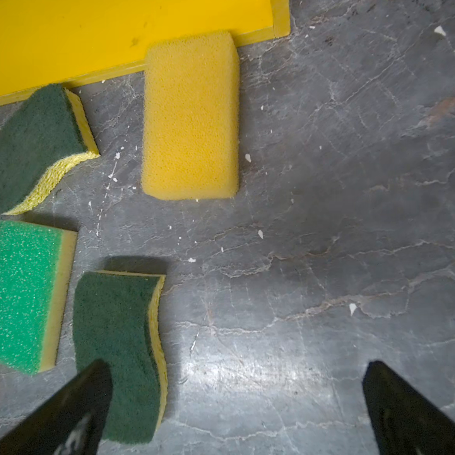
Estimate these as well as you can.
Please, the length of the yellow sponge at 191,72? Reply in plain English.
Tip to tip, the yellow sponge at 191,72 measures about 114 mm.
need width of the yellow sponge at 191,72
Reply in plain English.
The true width of the yellow sponge at 191,72 is 72 mm.
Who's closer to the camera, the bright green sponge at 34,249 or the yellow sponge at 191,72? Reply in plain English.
The nearer to the camera, of the bright green sponge at 34,249 and the yellow sponge at 191,72, is the yellow sponge.
